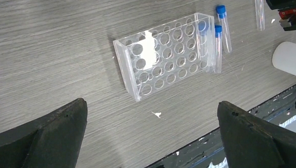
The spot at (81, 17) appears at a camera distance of 242 mm.
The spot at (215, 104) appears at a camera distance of 417 mm.
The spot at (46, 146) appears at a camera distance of 96 mm.
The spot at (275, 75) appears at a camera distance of 479 mm.
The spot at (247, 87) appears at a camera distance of 445 mm.
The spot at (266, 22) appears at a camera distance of 394 mm.
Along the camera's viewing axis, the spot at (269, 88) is 487 mm out.
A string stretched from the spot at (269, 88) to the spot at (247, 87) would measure 82 mm.
